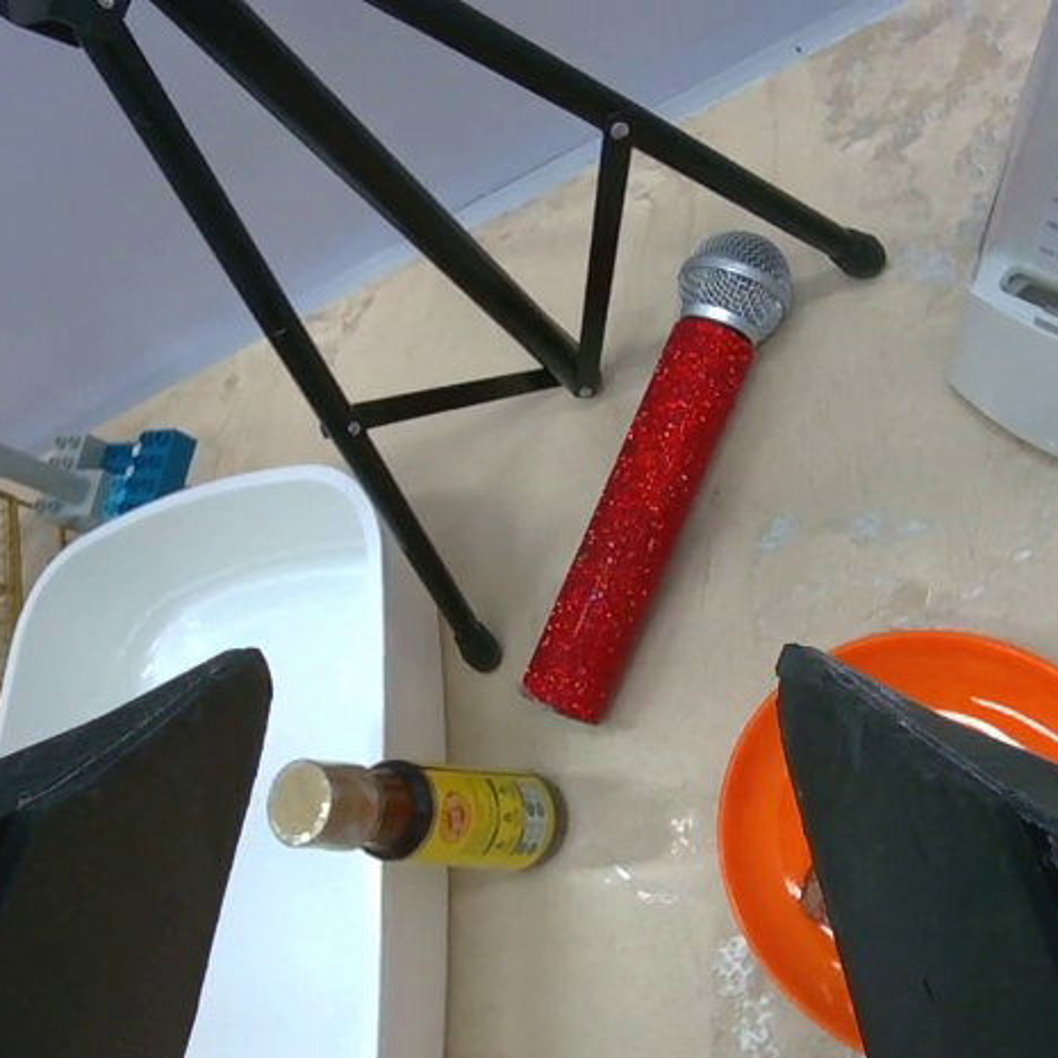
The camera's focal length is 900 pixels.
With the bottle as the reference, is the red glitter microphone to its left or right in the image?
Right.
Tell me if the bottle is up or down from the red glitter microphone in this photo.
Down.
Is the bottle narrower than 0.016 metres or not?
No.
